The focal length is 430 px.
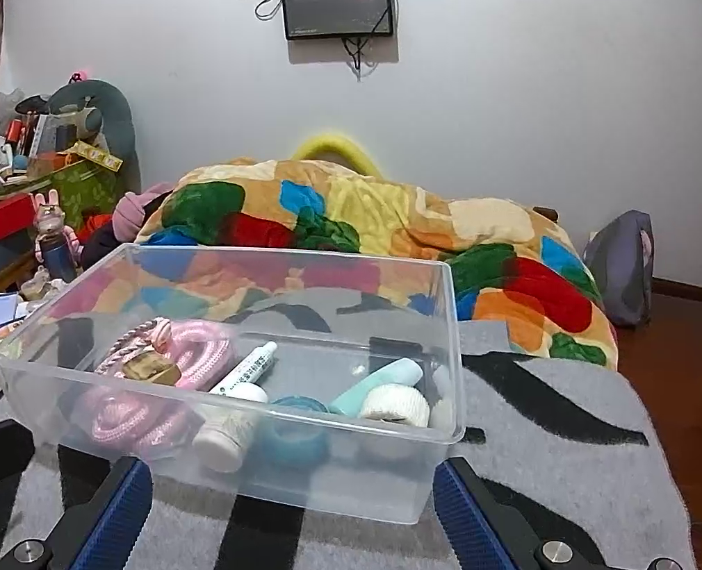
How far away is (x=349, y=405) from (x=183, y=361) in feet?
0.380

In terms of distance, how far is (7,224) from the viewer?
94.9cm

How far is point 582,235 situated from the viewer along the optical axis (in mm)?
1698

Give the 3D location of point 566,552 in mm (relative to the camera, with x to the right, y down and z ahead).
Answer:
(47, 52, 67)

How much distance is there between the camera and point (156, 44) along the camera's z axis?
1.492 m

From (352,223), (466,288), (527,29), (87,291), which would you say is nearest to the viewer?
(87,291)

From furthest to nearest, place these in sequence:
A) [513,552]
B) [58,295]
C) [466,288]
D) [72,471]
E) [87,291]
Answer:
[466,288]
[87,291]
[58,295]
[72,471]
[513,552]

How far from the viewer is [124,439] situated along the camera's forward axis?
0.633 ft

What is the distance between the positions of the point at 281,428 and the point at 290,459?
0.020 meters

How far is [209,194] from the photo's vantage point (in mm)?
762

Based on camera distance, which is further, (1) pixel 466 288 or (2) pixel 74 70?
(2) pixel 74 70

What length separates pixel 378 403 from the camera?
21.8cm

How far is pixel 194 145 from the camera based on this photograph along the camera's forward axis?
1708 mm

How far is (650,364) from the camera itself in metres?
1.279

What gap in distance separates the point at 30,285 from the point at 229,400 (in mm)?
1097

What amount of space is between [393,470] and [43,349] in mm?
225

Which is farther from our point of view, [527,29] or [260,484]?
[527,29]

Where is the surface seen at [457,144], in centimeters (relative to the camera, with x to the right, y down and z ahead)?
(43.1, -56.6, 161.1)

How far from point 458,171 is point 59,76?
1874 millimetres

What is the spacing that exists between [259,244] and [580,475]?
65.5cm

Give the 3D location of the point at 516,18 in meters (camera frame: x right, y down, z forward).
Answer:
(0.657, -1.035, 1.322)

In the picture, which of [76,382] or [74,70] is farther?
[74,70]

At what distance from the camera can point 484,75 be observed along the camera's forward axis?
4.788ft
